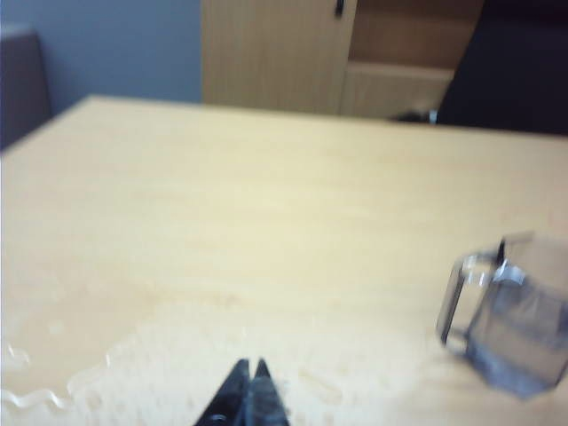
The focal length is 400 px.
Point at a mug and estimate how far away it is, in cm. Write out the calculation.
Pixel: (510, 320)
Edge pixels: (501, 239), (501, 389)
Apparent span = 389 - 239 = 150 px
Physical span: about 11.2 cm
Distance = focal length * physical span / apparent span = 400 * 11.2 / 150 = 29.9 cm
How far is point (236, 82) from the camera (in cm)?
149.7
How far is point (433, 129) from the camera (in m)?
0.914
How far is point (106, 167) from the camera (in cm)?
57.9
